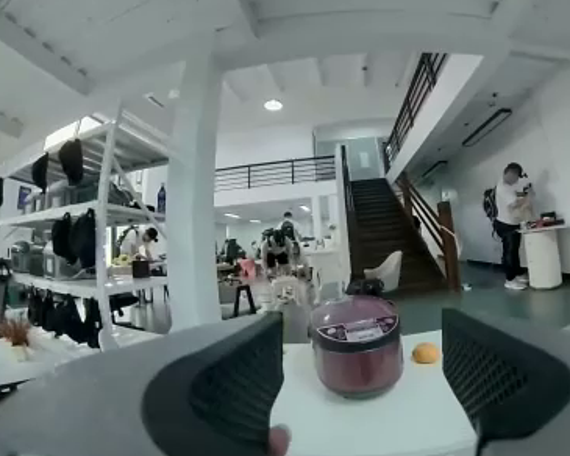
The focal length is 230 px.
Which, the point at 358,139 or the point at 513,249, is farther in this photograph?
the point at 358,139

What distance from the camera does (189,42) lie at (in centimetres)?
161.3

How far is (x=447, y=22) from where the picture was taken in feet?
3.535

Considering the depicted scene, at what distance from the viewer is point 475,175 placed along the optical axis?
3.407 m

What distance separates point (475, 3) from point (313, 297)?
157.57 inches

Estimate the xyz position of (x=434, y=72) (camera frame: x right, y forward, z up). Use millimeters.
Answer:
(1994, 2395, 2209)

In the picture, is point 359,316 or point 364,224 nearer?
point 359,316

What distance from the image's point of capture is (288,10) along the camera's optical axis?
1.348 m

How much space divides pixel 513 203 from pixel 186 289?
3380mm

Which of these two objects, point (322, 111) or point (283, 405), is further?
point (322, 111)

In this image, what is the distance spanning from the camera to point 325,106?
6.429 meters

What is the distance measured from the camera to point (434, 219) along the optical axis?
3.230 m

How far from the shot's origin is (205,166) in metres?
1.601

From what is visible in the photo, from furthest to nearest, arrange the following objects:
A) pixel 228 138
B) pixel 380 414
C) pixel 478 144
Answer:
1. pixel 228 138
2. pixel 478 144
3. pixel 380 414

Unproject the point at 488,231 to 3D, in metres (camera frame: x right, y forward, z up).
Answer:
(3.674, 3.285, -0.184)

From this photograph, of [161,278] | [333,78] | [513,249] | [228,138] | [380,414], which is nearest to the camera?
[380,414]

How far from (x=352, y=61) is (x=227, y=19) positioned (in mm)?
5047

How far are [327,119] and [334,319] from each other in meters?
6.776

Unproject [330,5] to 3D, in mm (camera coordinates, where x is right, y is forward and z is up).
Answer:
(215, 1261, 1613)

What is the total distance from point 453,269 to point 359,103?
220.93 inches

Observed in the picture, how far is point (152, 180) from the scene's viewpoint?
6842mm

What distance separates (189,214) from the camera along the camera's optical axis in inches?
58.01

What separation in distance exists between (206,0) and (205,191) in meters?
1.373
